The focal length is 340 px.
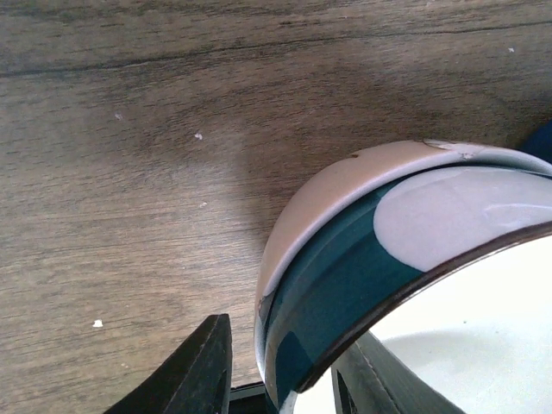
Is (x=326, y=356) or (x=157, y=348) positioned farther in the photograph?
(x=157, y=348)

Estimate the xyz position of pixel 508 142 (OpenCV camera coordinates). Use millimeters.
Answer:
(110, -32, 161)

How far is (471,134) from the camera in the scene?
15.6 centimetres

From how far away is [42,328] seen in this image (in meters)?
0.16

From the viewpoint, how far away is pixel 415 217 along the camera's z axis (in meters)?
0.07

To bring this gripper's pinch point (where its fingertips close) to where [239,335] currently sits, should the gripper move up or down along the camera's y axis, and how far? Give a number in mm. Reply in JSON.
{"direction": "down", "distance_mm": 35}

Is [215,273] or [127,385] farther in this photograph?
[127,385]

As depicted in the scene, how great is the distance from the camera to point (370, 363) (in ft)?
0.21

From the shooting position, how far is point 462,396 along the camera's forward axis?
12.6 cm

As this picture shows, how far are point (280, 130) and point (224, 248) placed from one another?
61 mm

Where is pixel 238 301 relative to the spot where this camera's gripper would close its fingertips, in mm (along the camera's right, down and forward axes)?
(-22, 13, 80)

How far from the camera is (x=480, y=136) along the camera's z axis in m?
0.16

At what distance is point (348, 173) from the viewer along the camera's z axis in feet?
0.31

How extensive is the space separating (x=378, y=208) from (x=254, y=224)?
88 mm

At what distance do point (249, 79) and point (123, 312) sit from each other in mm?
126

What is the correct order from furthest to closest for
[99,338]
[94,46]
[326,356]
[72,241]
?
[99,338] > [72,241] > [94,46] > [326,356]

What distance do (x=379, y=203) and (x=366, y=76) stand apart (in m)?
0.08

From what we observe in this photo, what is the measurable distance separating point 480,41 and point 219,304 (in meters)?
0.17

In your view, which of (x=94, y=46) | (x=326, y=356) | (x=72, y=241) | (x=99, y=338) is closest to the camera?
(x=326, y=356)

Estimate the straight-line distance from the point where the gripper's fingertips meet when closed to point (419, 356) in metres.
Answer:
0.06

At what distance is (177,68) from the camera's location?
0.406 feet

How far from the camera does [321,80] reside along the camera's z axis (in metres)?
0.13

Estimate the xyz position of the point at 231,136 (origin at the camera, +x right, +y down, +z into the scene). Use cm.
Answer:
(-2.0, -3.0, 13.8)

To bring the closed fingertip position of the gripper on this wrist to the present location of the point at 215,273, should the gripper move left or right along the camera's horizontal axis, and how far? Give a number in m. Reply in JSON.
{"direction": "left", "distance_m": 0.032}

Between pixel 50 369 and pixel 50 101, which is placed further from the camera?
pixel 50 369

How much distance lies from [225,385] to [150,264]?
86 mm

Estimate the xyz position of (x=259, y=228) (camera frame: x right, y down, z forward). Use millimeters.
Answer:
(-9, 8, 158)
